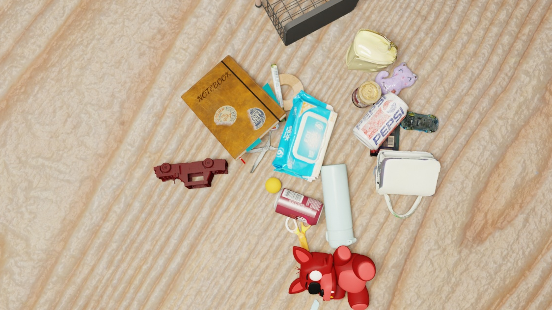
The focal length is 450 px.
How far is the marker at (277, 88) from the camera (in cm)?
112.0
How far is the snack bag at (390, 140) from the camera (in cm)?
116.4
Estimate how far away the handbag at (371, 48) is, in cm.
112.0
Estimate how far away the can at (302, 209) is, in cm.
111.0
